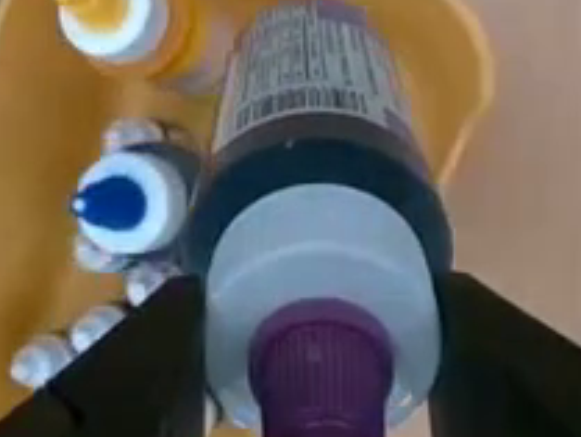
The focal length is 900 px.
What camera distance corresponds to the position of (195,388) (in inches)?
3.30

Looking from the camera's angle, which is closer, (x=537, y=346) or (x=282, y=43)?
(x=537, y=346)

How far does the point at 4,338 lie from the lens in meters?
0.325

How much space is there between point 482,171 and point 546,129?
0.083 feet

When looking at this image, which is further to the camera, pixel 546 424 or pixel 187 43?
pixel 187 43

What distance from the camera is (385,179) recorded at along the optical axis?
0.108 metres

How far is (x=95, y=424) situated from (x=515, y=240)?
0.259 metres

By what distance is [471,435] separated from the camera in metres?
0.090

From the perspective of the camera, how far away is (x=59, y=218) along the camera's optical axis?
334mm

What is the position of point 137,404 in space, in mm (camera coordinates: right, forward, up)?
(-12, 71, -15)

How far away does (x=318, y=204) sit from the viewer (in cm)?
10.1

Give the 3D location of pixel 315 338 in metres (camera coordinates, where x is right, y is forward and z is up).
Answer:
(0.002, 0.090, -0.012)

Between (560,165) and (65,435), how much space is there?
26.6cm

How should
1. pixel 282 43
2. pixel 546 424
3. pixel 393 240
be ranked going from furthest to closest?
1. pixel 282 43
2. pixel 393 240
3. pixel 546 424

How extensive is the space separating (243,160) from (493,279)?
216 mm

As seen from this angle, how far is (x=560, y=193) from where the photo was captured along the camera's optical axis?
30.7cm

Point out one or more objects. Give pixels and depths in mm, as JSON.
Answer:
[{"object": "purple-capped bottle", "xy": [304, 251], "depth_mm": 95}]

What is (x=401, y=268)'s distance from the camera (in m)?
0.095
